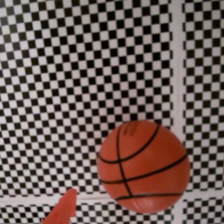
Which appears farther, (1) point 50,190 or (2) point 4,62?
(1) point 50,190

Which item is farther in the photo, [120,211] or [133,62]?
[120,211]

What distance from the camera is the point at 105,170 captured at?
10.8 centimetres

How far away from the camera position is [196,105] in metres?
0.15

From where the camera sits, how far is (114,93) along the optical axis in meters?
0.15

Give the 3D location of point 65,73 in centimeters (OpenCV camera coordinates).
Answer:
(-4.2, -3.5, 14.2)

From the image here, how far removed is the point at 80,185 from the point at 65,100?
88mm

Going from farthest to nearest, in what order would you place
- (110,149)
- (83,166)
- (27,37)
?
(83,166)
(27,37)
(110,149)

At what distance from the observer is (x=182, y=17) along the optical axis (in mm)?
136

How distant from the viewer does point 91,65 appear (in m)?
0.14

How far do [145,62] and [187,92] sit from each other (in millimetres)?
46

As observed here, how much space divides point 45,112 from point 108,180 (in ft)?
0.28

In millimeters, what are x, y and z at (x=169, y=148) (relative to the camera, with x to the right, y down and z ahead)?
(35, 22, 103)

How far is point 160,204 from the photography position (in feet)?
0.33

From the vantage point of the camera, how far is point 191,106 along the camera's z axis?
149mm

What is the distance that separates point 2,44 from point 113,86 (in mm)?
105

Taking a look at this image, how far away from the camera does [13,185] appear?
0.16 metres

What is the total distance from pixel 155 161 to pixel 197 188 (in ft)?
0.32

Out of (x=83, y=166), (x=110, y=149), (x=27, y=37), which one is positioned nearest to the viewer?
(x=110, y=149)

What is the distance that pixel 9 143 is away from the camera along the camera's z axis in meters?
0.15

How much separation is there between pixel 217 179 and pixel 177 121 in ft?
0.23

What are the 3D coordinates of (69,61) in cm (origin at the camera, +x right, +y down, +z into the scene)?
(-3.7, -4.4, 14.0)
